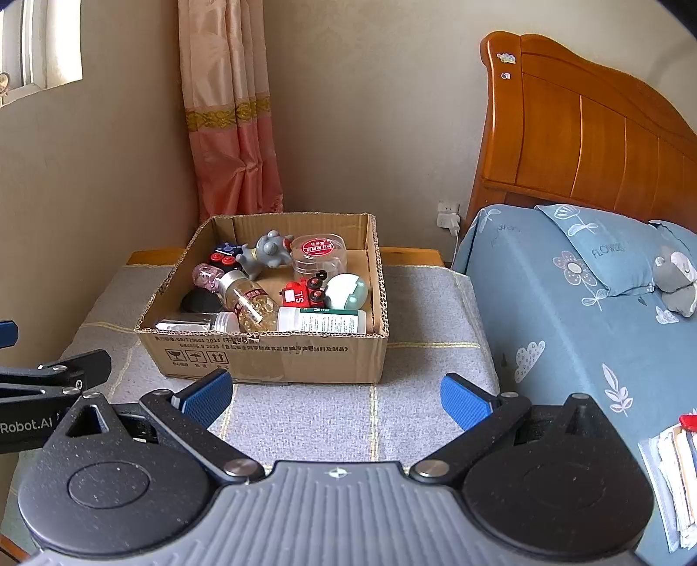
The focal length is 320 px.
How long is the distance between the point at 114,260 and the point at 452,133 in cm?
110.9

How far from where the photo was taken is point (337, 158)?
3.597ft

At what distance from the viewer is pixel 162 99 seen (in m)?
0.612

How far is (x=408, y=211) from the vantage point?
48.31 inches

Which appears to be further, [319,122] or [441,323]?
[319,122]

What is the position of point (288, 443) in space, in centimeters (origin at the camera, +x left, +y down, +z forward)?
(4.6, 13.8, 28.6)

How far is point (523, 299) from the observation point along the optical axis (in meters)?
0.693

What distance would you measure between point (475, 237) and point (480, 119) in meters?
0.440

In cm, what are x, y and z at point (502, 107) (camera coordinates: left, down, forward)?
(-51.4, -59.5, 78.5)

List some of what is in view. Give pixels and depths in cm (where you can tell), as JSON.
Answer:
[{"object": "open brown cardboard box", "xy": [279, 353], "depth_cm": 29.8}, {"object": "clear empty bottle", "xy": [201, 323]}, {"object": "white green-labelled bottle", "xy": [324, 321], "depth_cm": 30.0}, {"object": "grey checked tabletop", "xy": [305, 418], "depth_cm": 30.7}, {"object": "black oval case", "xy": [198, 301], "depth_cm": 38.0}, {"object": "red toy train", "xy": [302, 294], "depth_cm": 37.3}]

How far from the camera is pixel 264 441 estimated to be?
0.287m

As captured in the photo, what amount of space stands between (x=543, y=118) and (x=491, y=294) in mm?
628

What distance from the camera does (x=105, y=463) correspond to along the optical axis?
48 millimetres

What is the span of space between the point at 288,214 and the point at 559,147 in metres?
0.972

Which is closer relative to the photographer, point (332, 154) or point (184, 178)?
point (184, 178)

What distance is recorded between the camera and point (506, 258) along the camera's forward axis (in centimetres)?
78.9

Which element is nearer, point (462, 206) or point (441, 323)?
point (441, 323)

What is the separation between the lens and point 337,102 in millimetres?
960
